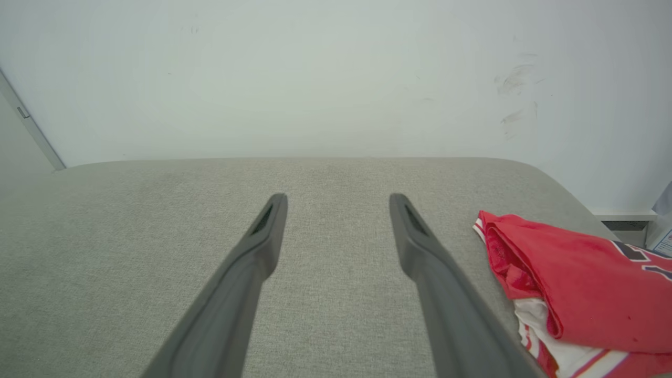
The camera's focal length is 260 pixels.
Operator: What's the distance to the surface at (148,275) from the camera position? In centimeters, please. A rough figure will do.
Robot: About 29 cm
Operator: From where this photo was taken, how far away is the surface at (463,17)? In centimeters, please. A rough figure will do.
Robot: About 53 cm
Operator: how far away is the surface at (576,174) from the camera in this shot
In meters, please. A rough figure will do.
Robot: About 0.67 m
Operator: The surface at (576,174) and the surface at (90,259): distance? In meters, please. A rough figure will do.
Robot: About 1.04 m
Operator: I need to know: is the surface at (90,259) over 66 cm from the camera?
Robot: No
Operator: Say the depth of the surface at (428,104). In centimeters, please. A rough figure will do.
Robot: About 62 cm
